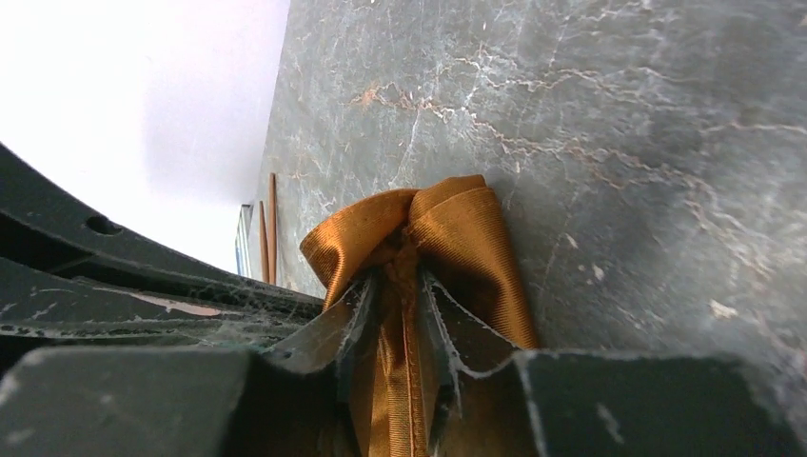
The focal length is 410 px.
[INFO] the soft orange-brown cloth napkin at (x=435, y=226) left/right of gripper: right
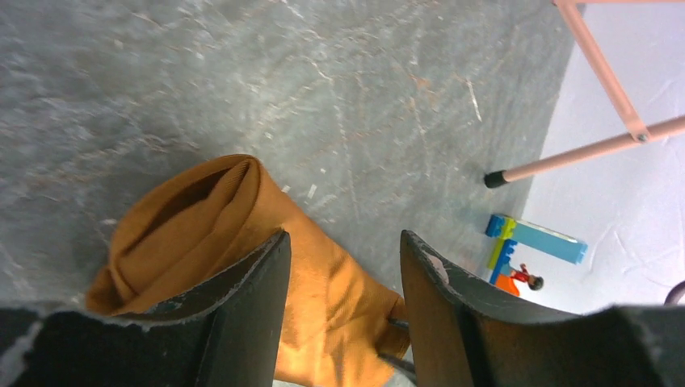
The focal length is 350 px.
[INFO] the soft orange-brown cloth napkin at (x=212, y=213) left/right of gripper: left
